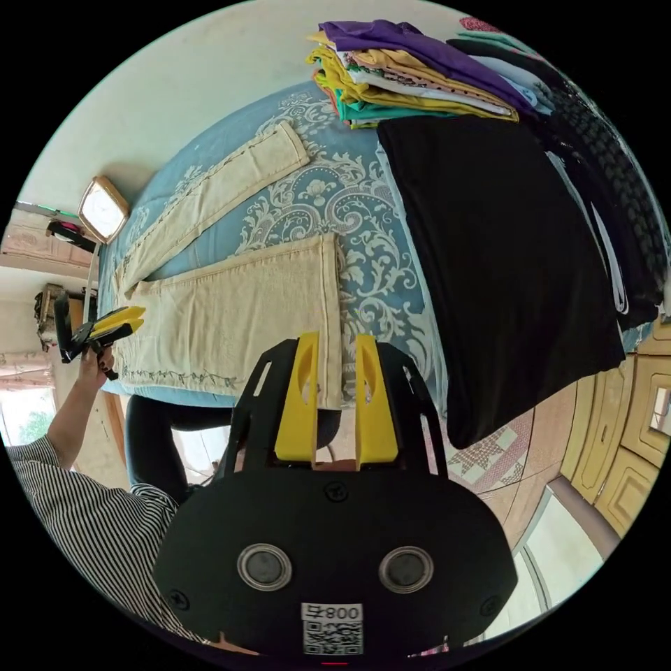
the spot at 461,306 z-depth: 154 mm.
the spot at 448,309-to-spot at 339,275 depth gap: 107 mm.
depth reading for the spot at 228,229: 320 mm.
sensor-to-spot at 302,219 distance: 279 mm.
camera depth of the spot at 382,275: 249 mm.
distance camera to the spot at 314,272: 270 mm.
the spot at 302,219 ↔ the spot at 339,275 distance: 121 mm.
